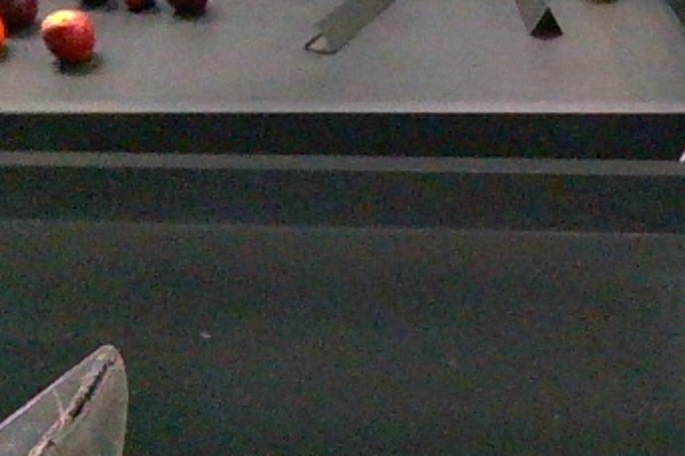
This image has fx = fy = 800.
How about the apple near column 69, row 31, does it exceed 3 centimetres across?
yes
